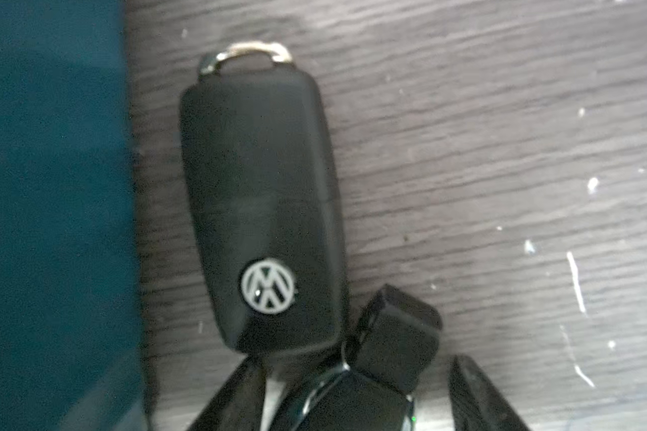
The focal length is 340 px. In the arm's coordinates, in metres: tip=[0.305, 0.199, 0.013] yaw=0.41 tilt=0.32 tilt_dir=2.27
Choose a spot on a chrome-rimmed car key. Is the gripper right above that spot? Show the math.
Chrome-rimmed car key: at (343, 429)
Spot straight below the gripper: (371, 371)
Gap right in the image ≈ -0.006 m
Gap up in the image ≈ -0.003 m
Image right, in the arm's axes = (cos(yaw), sin(yaw)) = (cos(0.41), sin(0.41)) = (0.917, 0.399)
Image up, in the arm's axes = (-sin(yaw), cos(yaw)) = (-0.399, 0.917)
Move = gap right × image right + gap up × image up = -0.006 × (0.917, 0.399) + (-0.003) × (-0.399, 0.917) = (-0.004, -0.005) m
New position = tip + move = (0.305, 0.199) + (-0.004, -0.005) = (0.301, 0.194) m
Length of the move = √((-0.004)² + (-0.005)²) = 0.006 m
Lined up (within 0.02 m)? 0.006 < 0.02, so yes
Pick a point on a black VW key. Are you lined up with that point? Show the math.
Black VW key: at (265, 215)
Spot straight below the gripper: (371, 371)
Gap right in the image ≈ -0.023 m
Gap up in the image ≈ 0.045 m
Image right, in the arm's axes = (cos(yaw), sin(yaw)) = (cos(0.41), sin(0.41)) = (0.917, 0.399)
Image up, in the arm's axes = (-sin(yaw), cos(yaw)) = (-0.399, 0.917)
Move = gap right × image right + gap up × image up = -0.023 × (0.917, 0.399) + 0.045 × (-0.399, 0.917) = (-0.039, 0.032) m
New position = tip + move = (0.305, 0.199) + (-0.039, 0.032) = (0.266, 0.231) m
Length of the move = √((-0.039)² + 0.032²) = 0.050 m
Lined up (within 0.02 m)? 0.050 ≥ 0.02, so no
